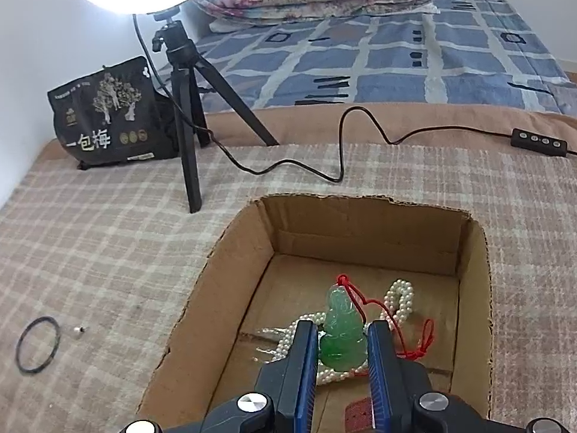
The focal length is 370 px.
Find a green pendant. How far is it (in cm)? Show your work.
Position in the image: (344, 340)
Opposite edges: (343, 287), (343, 371)
Size in pixels = 371 - 287 = 84 px
Physical size ≈ 3.3 cm
Distance = focal length · physical size / size in pixels = 370 · 3.3 / 84 = 14.5 cm
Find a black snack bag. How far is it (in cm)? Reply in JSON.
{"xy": [111, 115], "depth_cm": 42.6}
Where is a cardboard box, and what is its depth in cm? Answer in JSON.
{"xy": [275, 264], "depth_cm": 29.8}
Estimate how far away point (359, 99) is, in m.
0.525
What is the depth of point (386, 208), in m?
0.250
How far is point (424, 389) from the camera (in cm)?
8.5
